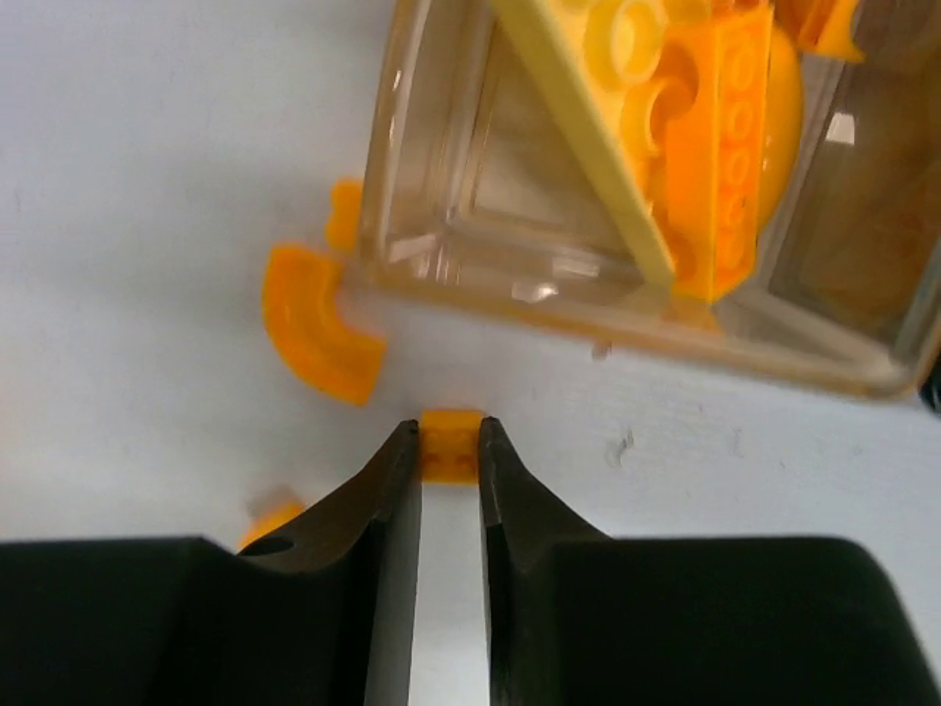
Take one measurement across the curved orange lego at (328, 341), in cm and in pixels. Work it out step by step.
Real size ≈ 4.4 cm
Edges: (277, 247), (362, 404)
Size in the image = sqrt((362 - 277)^2 + (404 - 247)^2) = 179 px
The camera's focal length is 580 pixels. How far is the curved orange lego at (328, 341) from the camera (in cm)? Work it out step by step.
Distance from the camera = focal length * real size / size in the image = 580 * 4.4 / 179 = 14.3 cm
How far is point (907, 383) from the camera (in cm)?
7.8
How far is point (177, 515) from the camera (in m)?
0.166
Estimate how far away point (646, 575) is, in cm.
3.3
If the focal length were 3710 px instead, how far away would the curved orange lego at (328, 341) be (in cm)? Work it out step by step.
Distance from the camera = focal length * real size / size in the image = 3710 * 4.4 / 179 = 91.2 cm
